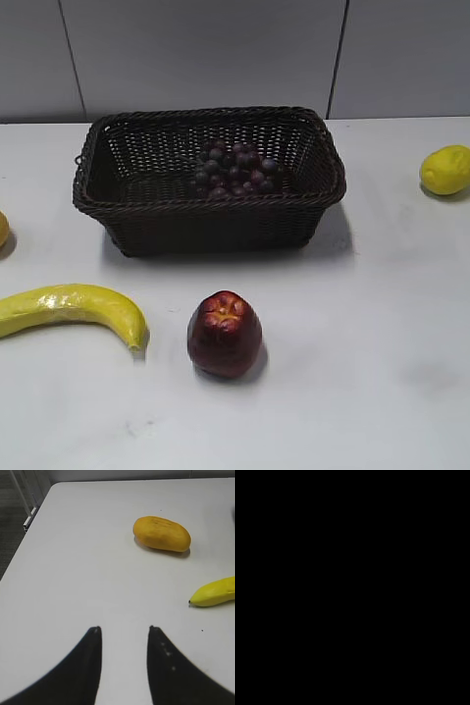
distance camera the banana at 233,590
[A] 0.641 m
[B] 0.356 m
B
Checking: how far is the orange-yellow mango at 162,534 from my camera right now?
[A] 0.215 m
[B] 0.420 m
B
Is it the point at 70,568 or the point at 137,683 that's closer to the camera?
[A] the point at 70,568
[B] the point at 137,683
B
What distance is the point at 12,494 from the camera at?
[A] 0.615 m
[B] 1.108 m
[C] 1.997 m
C
